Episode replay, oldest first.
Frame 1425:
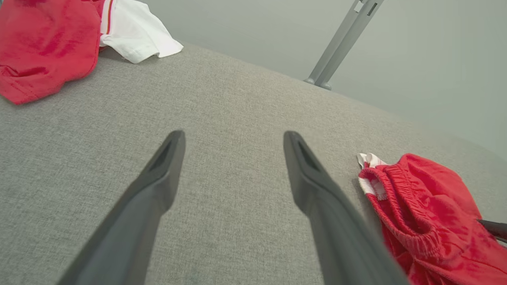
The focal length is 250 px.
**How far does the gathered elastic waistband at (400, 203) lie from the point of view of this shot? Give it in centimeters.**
25.1

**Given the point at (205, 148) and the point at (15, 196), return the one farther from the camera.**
point at (205, 148)

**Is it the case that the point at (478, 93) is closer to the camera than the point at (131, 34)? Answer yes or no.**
No.

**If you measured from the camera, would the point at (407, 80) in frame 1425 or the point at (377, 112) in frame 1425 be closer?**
point at (377, 112) in frame 1425

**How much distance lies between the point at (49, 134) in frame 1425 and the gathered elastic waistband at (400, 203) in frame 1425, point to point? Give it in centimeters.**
32.4

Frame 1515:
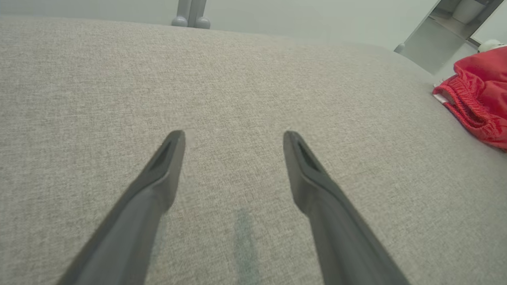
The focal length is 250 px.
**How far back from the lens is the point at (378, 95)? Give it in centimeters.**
31.6

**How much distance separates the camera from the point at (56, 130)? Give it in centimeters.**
12.5

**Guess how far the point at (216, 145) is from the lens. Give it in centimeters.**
16.2

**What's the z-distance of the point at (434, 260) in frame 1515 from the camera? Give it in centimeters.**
17.5

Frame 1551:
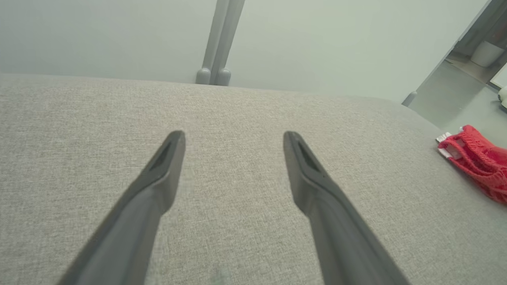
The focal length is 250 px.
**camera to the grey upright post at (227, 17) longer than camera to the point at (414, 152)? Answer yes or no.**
Yes.

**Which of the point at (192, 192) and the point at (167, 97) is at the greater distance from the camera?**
point at (167, 97)

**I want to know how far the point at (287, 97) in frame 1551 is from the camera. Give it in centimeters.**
40.0

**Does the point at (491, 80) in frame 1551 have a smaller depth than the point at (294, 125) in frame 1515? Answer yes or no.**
No.

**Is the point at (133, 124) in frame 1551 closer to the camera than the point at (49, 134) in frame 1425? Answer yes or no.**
No.

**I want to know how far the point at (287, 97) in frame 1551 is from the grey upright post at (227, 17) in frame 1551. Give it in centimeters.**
29.8

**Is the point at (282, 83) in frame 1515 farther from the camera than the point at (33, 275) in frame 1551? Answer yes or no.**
Yes.

